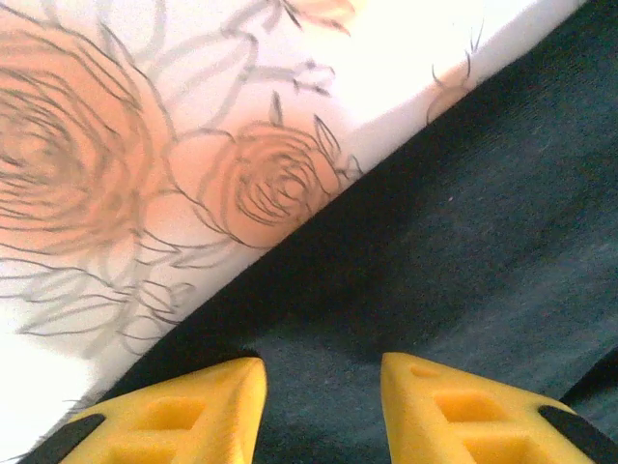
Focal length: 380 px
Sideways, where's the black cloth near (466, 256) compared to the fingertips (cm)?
Right: 4cm
